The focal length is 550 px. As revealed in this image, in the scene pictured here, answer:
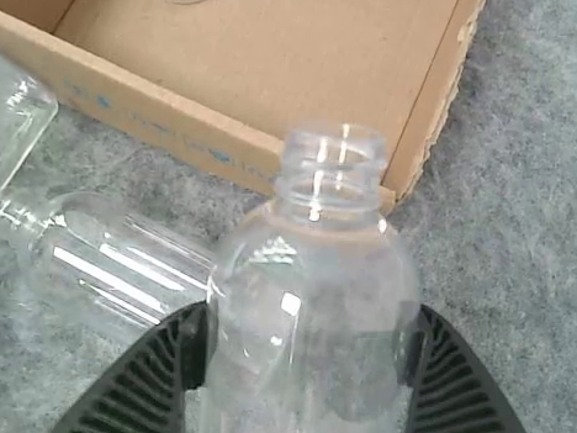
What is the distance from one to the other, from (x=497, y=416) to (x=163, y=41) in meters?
0.22

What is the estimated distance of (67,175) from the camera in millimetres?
240

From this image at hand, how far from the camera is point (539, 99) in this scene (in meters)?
0.27

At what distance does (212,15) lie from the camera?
265 mm

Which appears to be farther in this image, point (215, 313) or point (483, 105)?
point (483, 105)

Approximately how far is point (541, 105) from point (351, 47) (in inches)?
3.94

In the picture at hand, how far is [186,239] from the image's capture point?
235 millimetres

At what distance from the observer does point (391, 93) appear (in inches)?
9.80

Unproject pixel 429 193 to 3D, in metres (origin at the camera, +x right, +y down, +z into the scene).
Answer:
(0.064, -0.011, 0.250)

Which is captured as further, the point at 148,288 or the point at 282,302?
the point at 148,288

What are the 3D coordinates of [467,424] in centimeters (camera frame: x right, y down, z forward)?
(3.1, 3.6, 9.4)

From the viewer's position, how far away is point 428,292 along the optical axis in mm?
235

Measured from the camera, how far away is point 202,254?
23.3 cm

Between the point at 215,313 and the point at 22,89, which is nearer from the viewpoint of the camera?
the point at 215,313

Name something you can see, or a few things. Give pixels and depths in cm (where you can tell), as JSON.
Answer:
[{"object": "cardboard box", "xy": [151, 105], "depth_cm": 20.4}, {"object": "upright clear bottle", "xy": [316, 304]}]

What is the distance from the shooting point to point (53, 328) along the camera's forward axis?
0.721 ft

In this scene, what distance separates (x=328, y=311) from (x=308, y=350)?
0.01 meters

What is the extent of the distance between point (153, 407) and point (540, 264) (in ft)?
0.66
